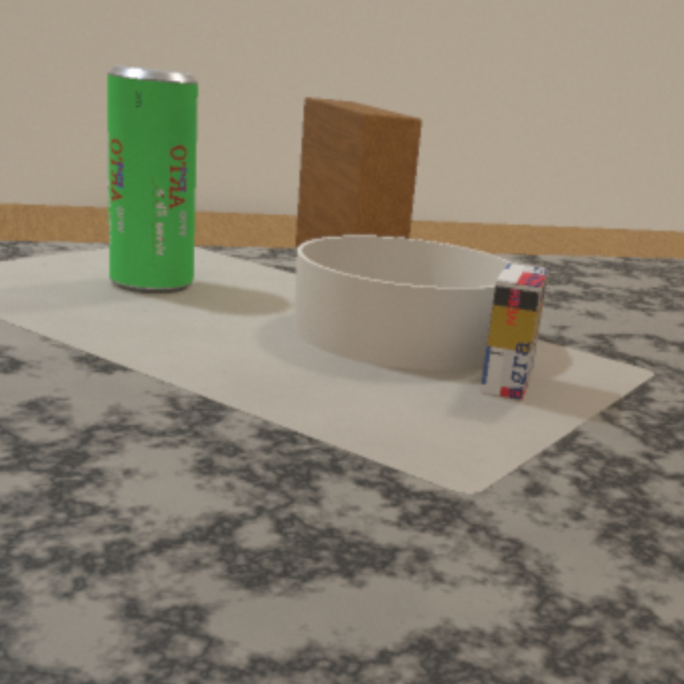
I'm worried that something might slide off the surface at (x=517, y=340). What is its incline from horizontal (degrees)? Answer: 90°
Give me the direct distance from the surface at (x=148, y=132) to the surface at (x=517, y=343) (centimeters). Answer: 26.0 centimetres
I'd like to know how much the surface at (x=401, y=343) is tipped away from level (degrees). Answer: 89°
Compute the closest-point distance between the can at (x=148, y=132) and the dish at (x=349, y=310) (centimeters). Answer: 8.1 centimetres
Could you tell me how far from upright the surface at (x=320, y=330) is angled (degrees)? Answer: 1°
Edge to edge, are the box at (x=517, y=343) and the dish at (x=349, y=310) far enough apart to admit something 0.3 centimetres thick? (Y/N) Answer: Y
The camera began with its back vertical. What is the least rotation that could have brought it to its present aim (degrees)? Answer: 17°
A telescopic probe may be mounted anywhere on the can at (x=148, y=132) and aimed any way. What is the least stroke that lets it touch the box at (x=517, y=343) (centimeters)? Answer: 21.5 centimetres
